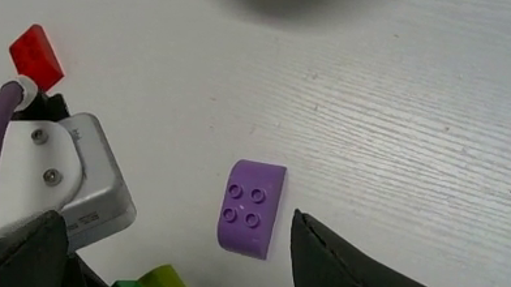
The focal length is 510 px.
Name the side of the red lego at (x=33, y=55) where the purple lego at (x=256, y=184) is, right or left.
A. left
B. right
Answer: B
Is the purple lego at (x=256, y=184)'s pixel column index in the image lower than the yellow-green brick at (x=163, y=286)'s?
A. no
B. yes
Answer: A
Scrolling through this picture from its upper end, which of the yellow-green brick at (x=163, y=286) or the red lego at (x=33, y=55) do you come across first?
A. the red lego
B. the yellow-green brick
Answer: A
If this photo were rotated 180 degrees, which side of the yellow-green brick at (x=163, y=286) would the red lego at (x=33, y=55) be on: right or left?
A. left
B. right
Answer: B
